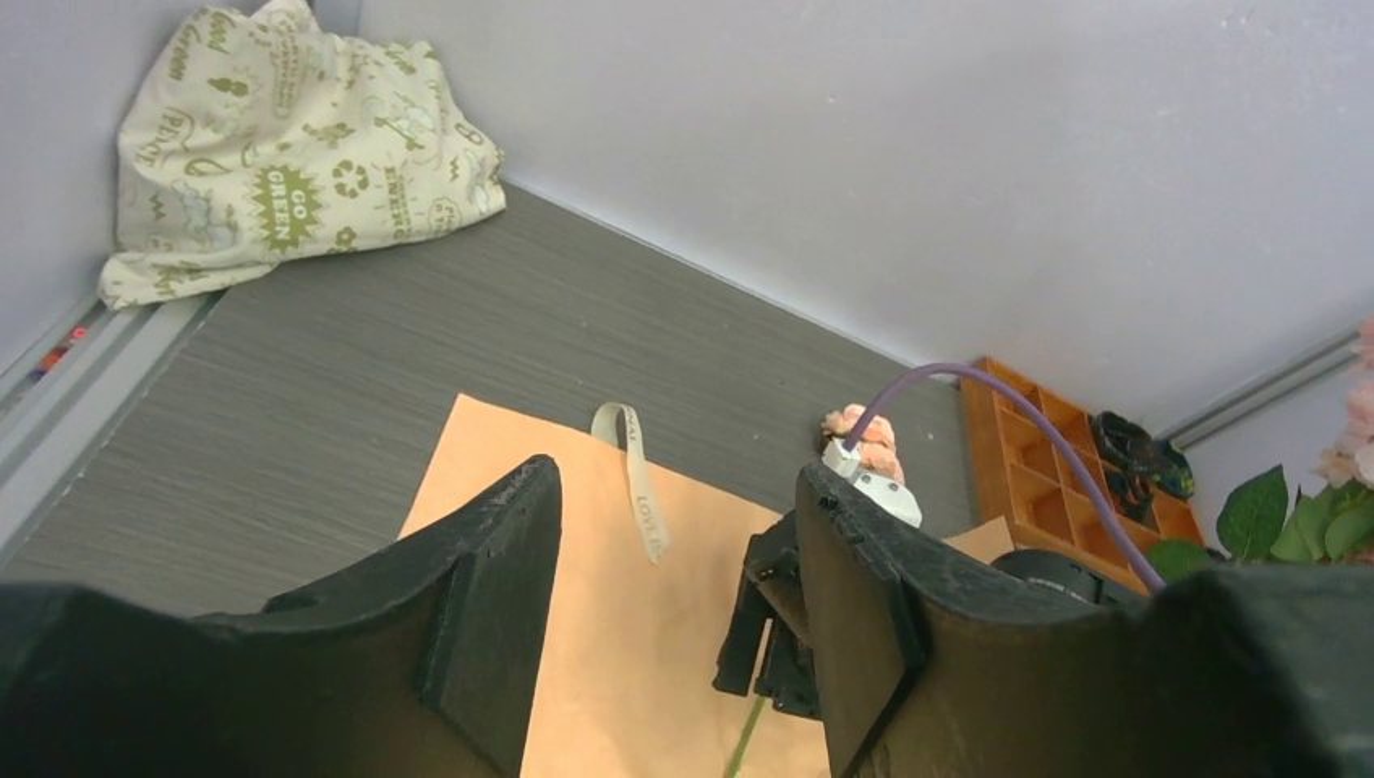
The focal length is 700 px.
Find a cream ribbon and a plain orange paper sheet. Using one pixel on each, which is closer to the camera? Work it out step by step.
Cream ribbon: at (603, 422), depth ≈ 61.9 cm
Plain orange paper sheet: at (632, 720), depth ≈ 48.1 cm
Comparison: 48.1 < 61.9
Closer: plain orange paper sheet
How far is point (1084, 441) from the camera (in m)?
0.916
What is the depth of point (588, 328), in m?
0.680
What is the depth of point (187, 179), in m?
0.495
